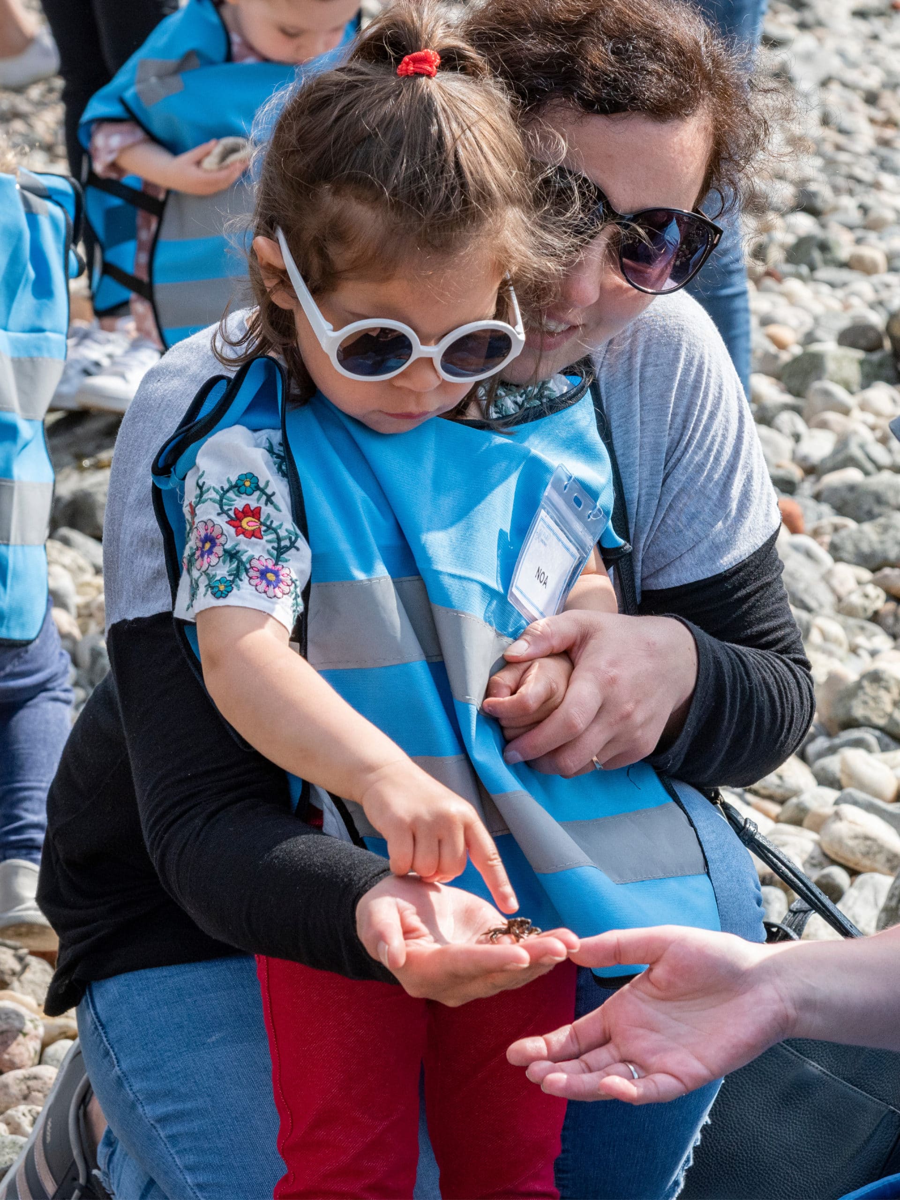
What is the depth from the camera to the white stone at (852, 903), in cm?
277.7
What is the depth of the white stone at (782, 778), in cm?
327.9
